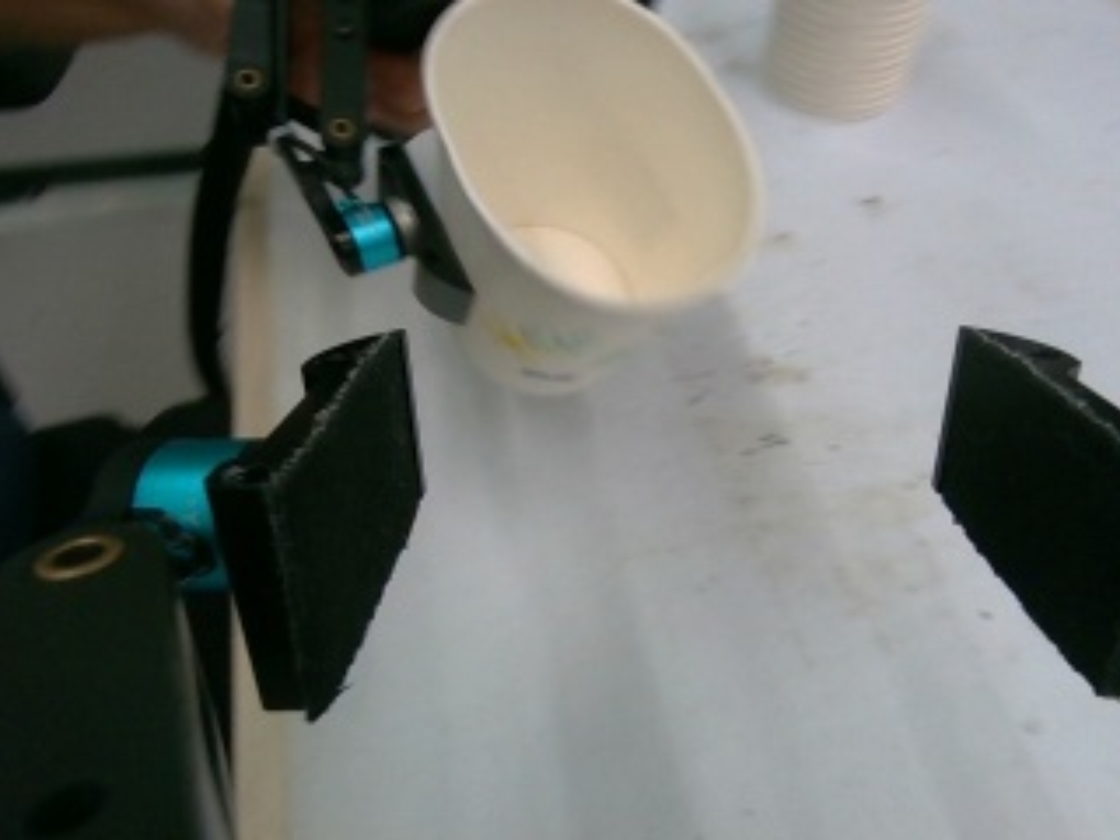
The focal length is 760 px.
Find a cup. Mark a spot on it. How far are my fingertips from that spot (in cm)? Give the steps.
Where the fingertips would meet: at (679, 463), depth ≈ 11.2 cm
Cup: at (845, 43), depth ≈ 35.0 cm
Ahead = object depth - fingertip depth = 35.0 - 11.2 = 23.8 cm
Right of the fingertips ≈ 9.6 cm
Down from the fingertips ≈ -18.0 cm
Total distance = √(ahead² + right² + down²) = √(23.8² + 9.6² + (-18.0)²) = 31.3 cm
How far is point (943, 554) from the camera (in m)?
0.23
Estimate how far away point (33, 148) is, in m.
1.39
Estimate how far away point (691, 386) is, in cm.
27.3
